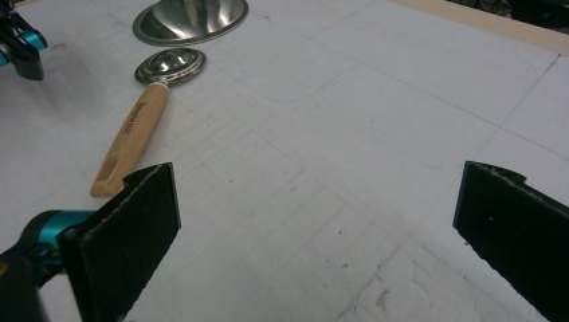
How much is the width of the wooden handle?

About 2.1 cm across.

